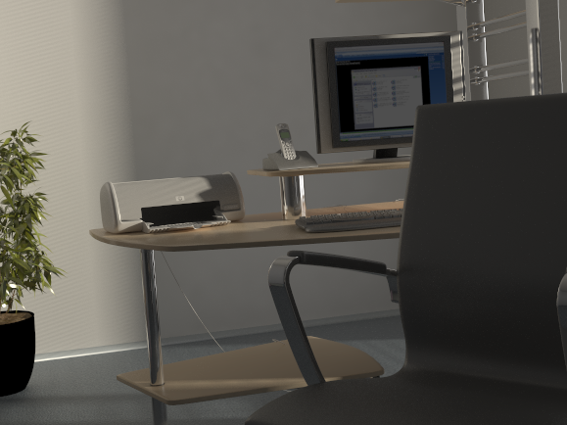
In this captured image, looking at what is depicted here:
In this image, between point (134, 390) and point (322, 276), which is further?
point (322, 276)

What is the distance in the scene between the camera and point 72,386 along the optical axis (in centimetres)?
369

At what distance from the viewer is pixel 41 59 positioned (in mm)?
4099

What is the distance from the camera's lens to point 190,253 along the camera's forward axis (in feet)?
14.3

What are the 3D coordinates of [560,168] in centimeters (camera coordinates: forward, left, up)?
(164, -52, 8)

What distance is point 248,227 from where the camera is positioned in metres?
2.61

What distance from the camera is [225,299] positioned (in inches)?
174

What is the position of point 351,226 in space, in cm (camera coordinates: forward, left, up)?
(235, -18, -4)

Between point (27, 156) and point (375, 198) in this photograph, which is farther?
point (375, 198)

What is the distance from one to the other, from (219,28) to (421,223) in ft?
9.06

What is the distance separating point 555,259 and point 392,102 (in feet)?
4.42

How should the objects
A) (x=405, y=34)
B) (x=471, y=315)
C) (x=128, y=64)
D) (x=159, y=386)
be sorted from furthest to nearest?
(x=128, y=64)
(x=405, y=34)
(x=159, y=386)
(x=471, y=315)

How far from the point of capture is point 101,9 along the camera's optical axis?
13.6ft

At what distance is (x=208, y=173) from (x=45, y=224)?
2.72 feet

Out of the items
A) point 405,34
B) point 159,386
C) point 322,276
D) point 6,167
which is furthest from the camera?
point 322,276

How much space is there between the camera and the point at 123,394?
139 inches

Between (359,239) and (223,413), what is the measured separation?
4.04ft

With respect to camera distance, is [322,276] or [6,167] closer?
[6,167]

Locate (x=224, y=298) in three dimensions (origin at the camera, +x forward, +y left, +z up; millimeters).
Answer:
(4426, 299, -436)

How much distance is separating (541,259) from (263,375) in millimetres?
1225

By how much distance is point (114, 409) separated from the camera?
3.33m

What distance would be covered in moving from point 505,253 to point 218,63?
2.89m

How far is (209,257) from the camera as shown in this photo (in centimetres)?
439
